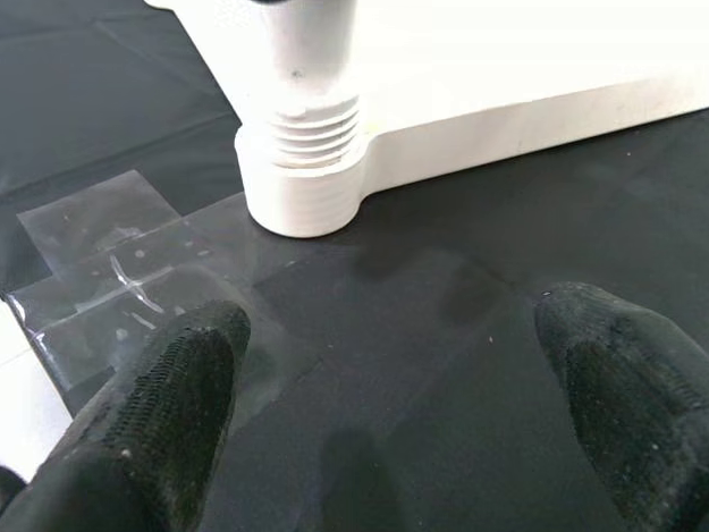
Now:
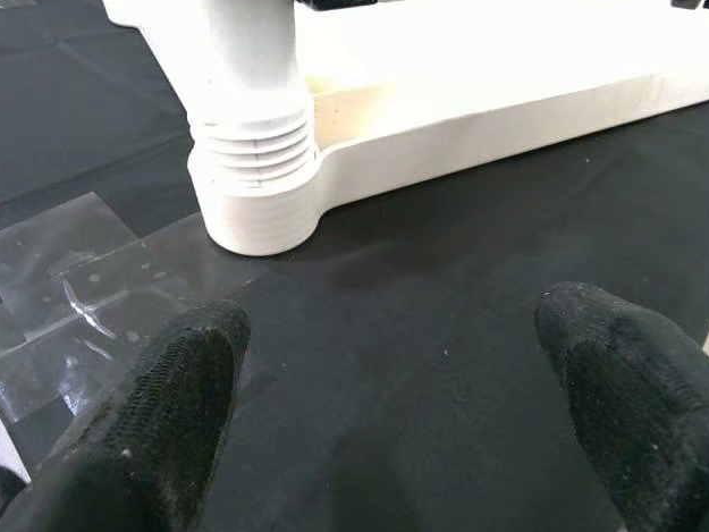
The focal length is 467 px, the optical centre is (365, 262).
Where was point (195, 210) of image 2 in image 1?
[239, 190]
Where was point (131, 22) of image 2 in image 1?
[165, 4]
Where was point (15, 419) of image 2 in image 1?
[68, 387]
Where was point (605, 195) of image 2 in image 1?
[646, 189]
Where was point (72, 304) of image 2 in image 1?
[119, 278]
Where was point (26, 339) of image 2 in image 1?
[77, 311]
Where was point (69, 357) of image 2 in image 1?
[119, 330]
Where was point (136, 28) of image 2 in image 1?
[171, 10]
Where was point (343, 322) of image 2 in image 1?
[386, 306]
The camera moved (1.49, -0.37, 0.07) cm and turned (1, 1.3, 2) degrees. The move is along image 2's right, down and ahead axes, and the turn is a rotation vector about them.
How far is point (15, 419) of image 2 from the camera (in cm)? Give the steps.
In image 1: (68, 387)
Lens distortion: small
Corrected for the turn = (68, 387) rotated by (-1, -1.3, -2) degrees = (56, 408)
Shift in x = 56 − 15 = 41 px
Pixels from centre = 56 − 365 = -309 px
Depth = (focal length × move right − pixels from centre × move ahead) / shift = (467 × 1.49 − (-309) × 0.07) / 41 = (695.83 − (-21.63)) / 41 = 717.46 / 41 = 17.5 cm
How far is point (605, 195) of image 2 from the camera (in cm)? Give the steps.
In image 1: (646, 189)
Lens distortion: small
Corrected for the turn = (646, 189) rotated by (-1, -1.3, -2) degrees = (629, 189)
Shift in x = 629 − 605 = 24 px
Pixels from centre = 629 − 365 = 264 px
Depth = (focal length × move right − pixels from centre × move ahead) / shift = (467 × 1.49 − 264 × 0.07) / 24 = (695.83 − 18.48) / 24 = 677.35 / 24 = 28.2 cm
